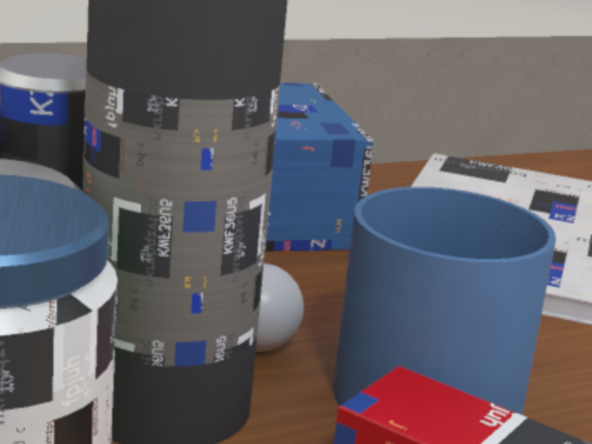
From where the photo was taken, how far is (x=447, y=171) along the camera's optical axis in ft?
2.65

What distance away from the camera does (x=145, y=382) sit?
45.6 centimetres

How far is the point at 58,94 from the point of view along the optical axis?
0.48 m

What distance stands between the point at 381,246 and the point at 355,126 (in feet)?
0.74

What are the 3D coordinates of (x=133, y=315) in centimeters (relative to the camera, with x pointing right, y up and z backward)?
(-6.4, -3.7, -44.7)

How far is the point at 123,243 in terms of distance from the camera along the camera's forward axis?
438 mm

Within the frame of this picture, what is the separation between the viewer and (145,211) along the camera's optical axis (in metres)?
0.43

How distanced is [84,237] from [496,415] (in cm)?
20.7

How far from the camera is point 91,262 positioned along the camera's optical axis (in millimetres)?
309

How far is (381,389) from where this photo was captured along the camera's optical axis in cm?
45.6

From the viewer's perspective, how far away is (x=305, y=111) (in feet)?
2.32

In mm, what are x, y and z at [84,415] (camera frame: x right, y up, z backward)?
(-59, -54, -319)

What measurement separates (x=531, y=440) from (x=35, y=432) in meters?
0.20

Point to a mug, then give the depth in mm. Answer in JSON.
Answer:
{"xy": [443, 297], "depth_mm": 463}
